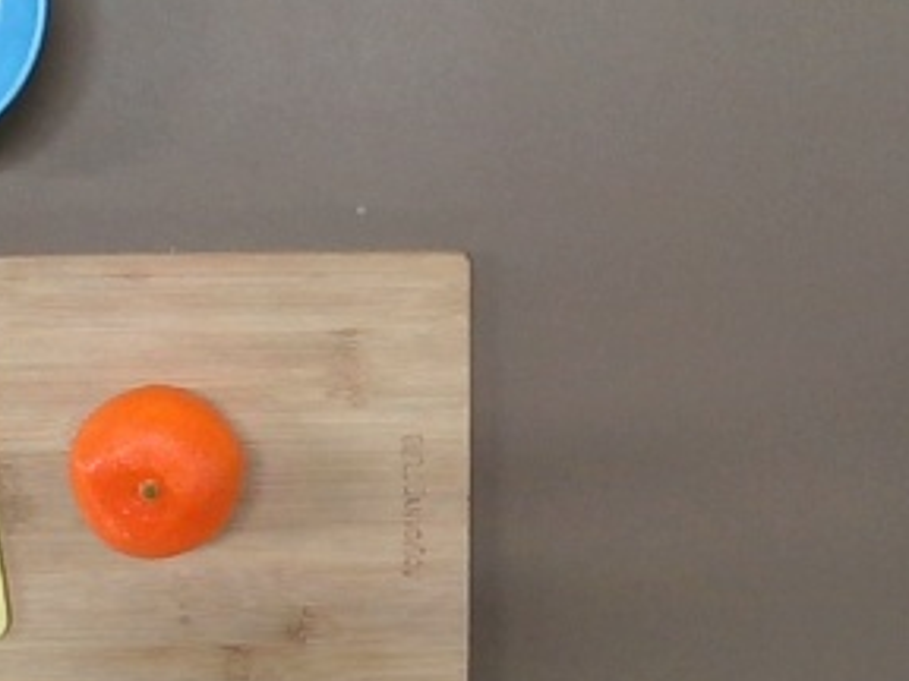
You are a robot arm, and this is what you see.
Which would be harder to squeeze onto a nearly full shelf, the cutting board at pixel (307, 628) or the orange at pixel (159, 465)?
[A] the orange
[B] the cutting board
B

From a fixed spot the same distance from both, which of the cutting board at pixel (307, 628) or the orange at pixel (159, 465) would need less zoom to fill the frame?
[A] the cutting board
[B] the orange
A

